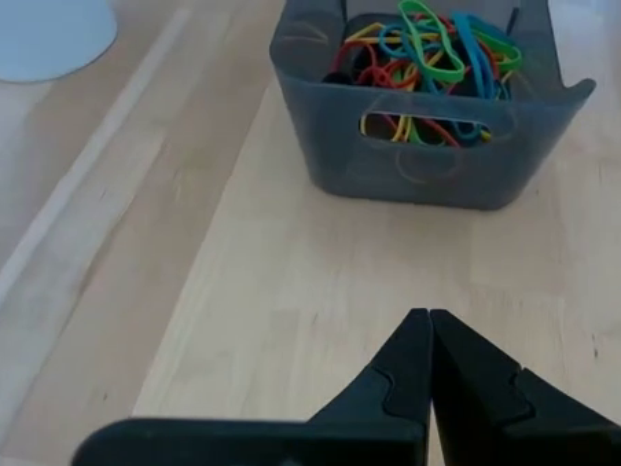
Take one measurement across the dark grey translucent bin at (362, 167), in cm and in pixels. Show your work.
Actual size ~ 12.3 cm
Edges: (287, 105), (581, 105)
Size in pixels = 581 - 287 = 294 px
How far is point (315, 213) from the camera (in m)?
0.24
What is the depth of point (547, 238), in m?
0.24
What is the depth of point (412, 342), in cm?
8.5
